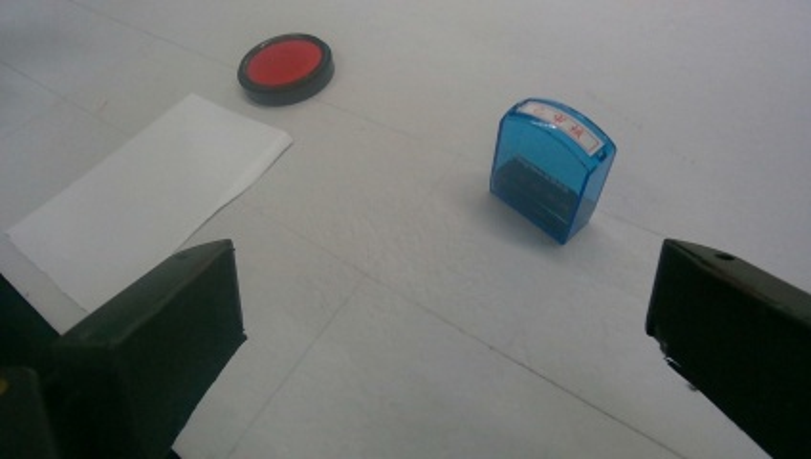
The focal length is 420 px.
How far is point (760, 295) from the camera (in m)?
0.07
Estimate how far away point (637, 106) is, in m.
0.25
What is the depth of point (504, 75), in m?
0.28
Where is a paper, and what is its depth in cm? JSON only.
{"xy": [152, 196], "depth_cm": 25.7}
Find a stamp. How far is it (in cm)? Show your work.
Position in the image: (553, 171)
Edge pixels: (500, 125), (598, 199)
Size in the image = √((598 - 500)² + (199 - 125)²) = 123 px
Real size ≈ 5.5 cm
Distance from the camera = focal length · real size / size in the image = 420 · 5.5 / 123 = 18.8 cm
